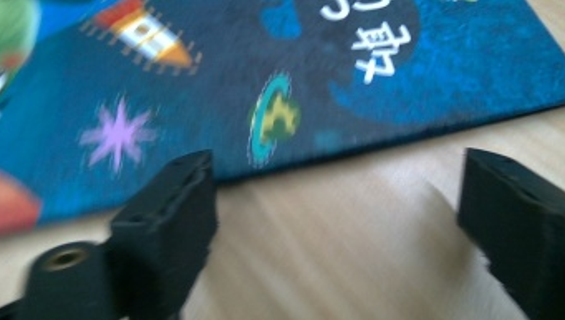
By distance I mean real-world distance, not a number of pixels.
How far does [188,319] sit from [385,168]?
70 mm

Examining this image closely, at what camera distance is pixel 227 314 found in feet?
0.318

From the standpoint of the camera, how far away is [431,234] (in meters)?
0.101

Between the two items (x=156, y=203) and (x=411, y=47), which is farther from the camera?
(x=411, y=47)

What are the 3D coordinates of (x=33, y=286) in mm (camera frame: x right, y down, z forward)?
(-36, 18, 55)

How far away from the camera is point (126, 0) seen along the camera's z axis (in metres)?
0.129

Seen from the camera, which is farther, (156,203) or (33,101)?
(33,101)

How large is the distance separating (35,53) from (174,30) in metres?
0.043

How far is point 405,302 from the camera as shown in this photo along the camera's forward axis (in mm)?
95

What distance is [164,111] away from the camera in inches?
4.04

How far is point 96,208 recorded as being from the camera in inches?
3.67

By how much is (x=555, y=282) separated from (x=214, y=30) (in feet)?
0.364

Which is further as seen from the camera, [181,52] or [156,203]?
[181,52]

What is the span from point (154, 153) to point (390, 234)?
0.069 m

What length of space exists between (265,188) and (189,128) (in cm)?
2.8

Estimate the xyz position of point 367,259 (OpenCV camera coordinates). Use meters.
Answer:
(0.024, 0.028, 0.100)

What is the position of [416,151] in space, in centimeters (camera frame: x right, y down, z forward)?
(4.1, -0.3, 10.7)

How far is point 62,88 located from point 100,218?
42 mm

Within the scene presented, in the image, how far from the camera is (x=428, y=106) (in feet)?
0.322

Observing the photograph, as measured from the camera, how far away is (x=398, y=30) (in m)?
0.115

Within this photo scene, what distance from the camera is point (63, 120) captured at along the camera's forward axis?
10.4cm
